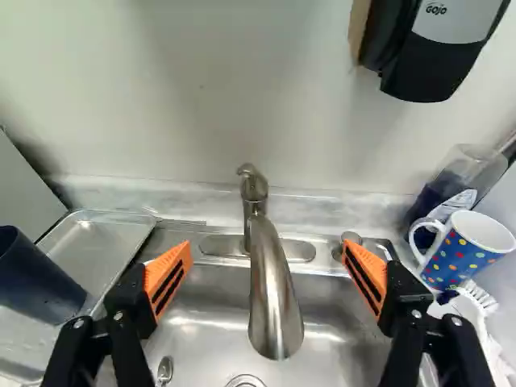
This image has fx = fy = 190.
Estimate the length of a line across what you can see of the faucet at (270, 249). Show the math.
Physical size ≈ 22.9 cm
Opposite edges: (265, 178), (278, 359)
Size in pixels = √((278 − 265)² + (359 − 178)²) = 181 px
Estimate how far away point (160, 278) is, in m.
0.129
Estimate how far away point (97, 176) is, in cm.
47.3
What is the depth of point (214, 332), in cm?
48.4
